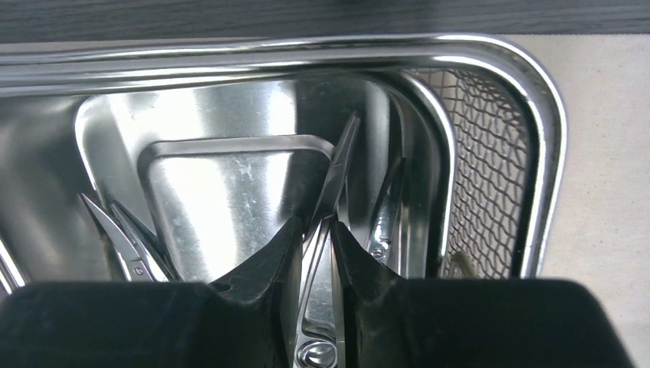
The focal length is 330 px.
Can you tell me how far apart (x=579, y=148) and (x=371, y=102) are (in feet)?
0.29

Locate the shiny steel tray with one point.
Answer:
(490, 54)

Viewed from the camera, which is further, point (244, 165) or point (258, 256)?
point (244, 165)

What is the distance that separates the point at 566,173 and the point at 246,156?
0.14 meters

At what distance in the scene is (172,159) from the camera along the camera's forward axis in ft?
0.49

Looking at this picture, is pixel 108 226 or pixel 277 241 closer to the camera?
pixel 277 241

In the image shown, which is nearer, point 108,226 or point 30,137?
point 30,137

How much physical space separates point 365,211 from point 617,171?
4.23 inches

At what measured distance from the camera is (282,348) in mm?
90

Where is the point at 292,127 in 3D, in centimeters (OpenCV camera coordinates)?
(-1.2, -2.6, 14.2)

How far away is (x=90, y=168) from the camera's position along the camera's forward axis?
0.15 m

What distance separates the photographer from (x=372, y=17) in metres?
0.12

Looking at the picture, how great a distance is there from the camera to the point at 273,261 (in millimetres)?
94

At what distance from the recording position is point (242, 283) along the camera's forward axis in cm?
7.7

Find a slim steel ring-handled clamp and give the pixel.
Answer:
(337, 165)

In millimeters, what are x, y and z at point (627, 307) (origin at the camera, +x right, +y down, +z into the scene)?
(153, 60, 164)

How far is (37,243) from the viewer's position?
0.460ft

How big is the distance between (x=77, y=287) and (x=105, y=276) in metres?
0.17

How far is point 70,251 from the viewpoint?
157 mm
